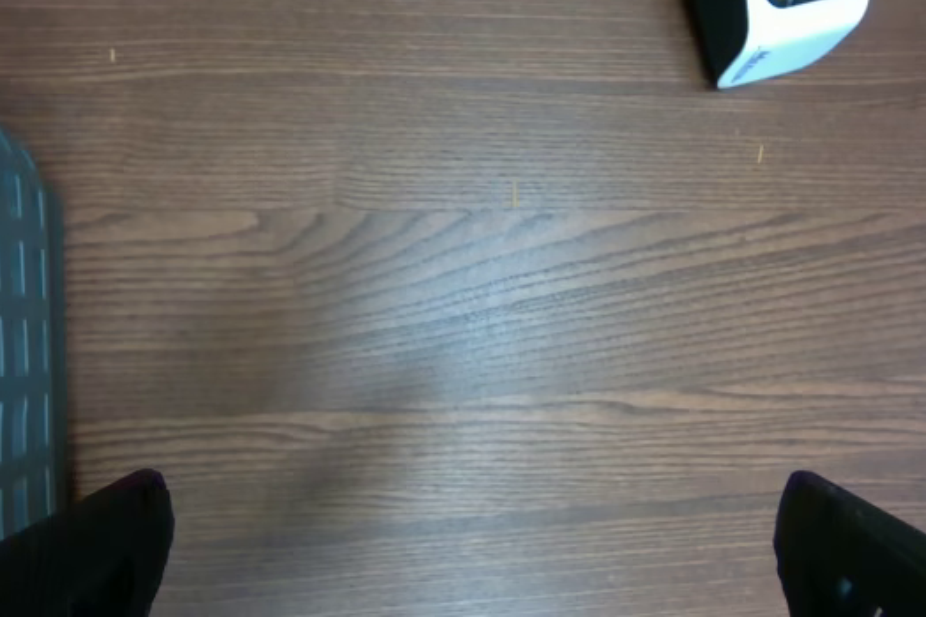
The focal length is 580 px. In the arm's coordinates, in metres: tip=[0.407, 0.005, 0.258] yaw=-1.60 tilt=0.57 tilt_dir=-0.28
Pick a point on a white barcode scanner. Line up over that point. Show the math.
White barcode scanner: pixel (771, 23)
Where the gripper would land: (395, 396)
Gap right in the image ≈ 0.218 m
Gap up in the image ≈ 0.228 m
Image right, in the arm's axes = (cos(yaw), sin(yaw)) = (cos(-1.60), sin(-1.60)) = (-0.029, -1.000)
Image up, in the arm's axes = (-sin(yaw), cos(yaw)) = (1.000, -0.029)
Move = gap right · image right + gap up · image up = 0.218 · (-0.029, -1.000) + 0.228 · (1.000, -0.029) = (0.222, -0.225) m
Goal = tip + move = (0.407, 0.005) + (0.222, -0.225) = (0.629, -0.220) m
Distance to move = √(0.222² + (-0.225)²) = 0.316 m
Lined up to begin with (within 0.02 m)? 0.316 ≥ 0.02, so no
